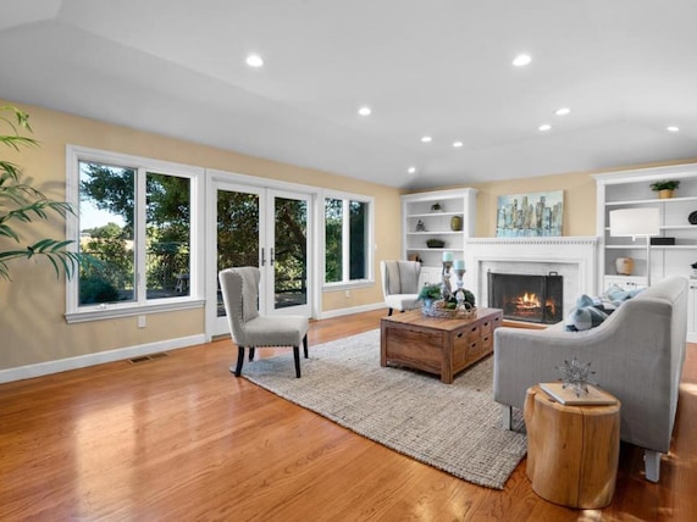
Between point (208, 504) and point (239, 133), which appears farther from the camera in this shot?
point (239, 133)

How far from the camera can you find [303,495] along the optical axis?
1.83 m

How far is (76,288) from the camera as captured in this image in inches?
144

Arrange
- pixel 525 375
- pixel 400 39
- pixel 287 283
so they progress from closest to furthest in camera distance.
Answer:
pixel 525 375 < pixel 400 39 < pixel 287 283

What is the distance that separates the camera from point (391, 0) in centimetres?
234

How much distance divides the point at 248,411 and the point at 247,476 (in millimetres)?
793

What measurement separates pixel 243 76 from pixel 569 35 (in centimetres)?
257

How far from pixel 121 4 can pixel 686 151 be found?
6.38 metres

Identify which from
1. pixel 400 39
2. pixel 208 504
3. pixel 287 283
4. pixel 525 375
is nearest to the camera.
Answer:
pixel 208 504

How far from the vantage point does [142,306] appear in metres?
4.13

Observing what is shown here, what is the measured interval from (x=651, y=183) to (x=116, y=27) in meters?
6.43

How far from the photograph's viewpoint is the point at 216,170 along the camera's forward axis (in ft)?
15.6

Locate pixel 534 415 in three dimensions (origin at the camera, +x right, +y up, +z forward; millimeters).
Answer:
(898, -749, 1906)

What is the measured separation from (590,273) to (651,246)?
79 centimetres

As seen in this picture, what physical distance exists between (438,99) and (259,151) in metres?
2.41

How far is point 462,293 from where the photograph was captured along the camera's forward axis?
397cm

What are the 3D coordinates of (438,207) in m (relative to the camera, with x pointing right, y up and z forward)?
(1.73, 1.02, 7.50)

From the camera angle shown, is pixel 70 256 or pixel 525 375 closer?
pixel 525 375

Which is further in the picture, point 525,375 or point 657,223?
point 657,223

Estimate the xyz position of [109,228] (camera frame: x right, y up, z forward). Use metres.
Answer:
(-2.51, 0.34, 3.97)

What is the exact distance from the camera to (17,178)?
3.24 metres

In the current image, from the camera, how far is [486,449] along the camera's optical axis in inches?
87.7

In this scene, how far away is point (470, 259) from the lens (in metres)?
6.64
